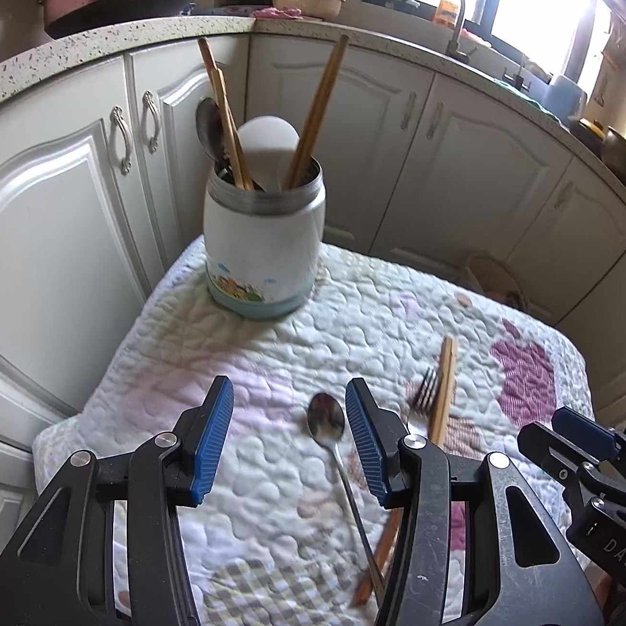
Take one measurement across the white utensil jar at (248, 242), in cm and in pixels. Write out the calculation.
Real span ~ 9.2 cm
Opposite edges: (205, 246), (321, 236)
Apparent span = sqrt((321 - 205)**2 + (246 - 236)**2) = 116 px
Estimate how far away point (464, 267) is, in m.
0.756
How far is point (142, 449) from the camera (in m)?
0.071
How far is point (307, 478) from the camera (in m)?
0.194
